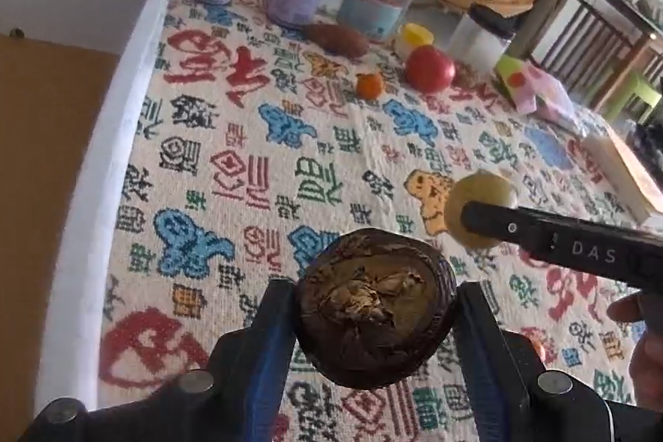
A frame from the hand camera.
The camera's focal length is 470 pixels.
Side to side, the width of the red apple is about 6.6 centimetres.
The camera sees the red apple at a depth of 60.7 centimetres.
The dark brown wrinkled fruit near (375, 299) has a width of 3.9 centimetres.
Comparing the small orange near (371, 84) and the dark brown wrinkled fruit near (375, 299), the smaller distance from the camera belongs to the dark brown wrinkled fruit.
